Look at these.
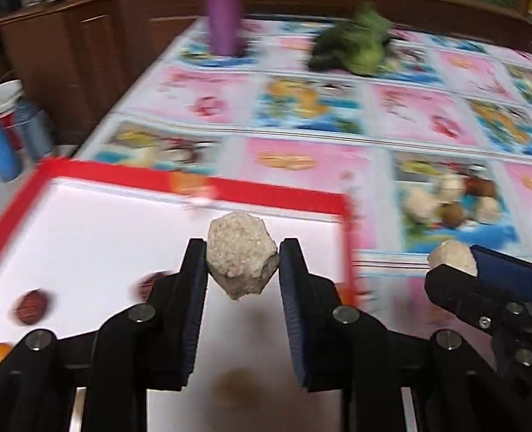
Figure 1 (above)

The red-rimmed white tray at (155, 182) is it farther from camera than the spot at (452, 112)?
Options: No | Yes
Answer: No
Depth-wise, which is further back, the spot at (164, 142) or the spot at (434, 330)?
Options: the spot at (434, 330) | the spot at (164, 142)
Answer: the spot at (164, 142)
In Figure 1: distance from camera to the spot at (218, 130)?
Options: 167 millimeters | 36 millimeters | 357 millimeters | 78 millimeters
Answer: 357 millimeters
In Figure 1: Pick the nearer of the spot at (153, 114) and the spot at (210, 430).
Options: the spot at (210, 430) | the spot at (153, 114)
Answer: the spot at (210, 430)
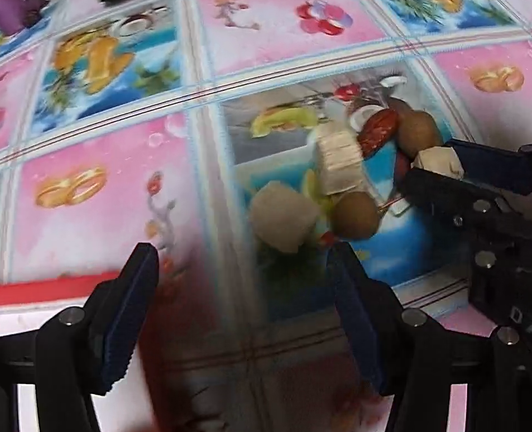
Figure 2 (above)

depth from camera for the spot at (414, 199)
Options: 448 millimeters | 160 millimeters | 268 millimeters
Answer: 160 millimeters
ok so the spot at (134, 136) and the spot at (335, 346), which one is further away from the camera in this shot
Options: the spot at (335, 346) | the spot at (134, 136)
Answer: the spot at (134, 136)
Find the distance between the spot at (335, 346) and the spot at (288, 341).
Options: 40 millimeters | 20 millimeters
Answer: 20 millimeters
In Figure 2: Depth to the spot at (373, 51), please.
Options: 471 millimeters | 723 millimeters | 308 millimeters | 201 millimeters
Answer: 201 millimeters
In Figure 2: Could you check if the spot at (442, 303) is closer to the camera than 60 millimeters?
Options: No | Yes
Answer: No
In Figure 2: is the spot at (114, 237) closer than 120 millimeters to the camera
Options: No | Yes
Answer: No
